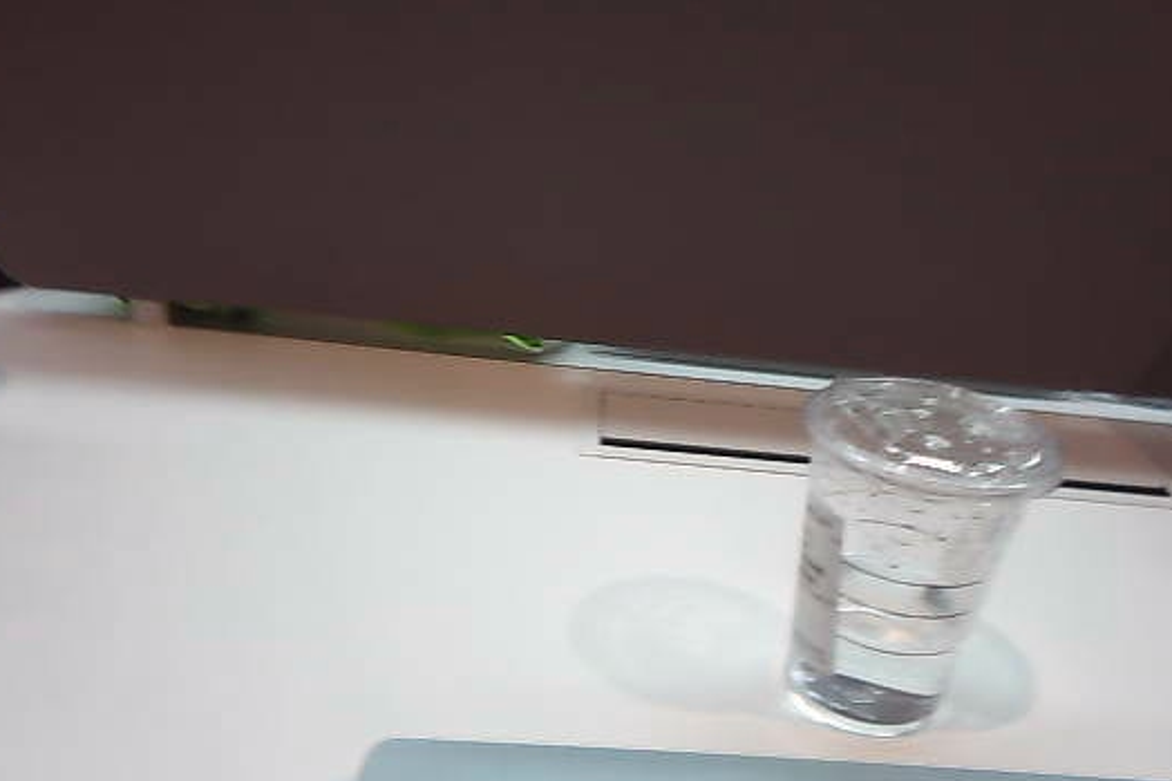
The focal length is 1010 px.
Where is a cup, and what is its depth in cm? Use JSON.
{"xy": [927, 471], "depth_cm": 33.1}
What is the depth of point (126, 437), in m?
0.546
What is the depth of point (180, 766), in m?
0.340
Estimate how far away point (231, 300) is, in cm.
69.7
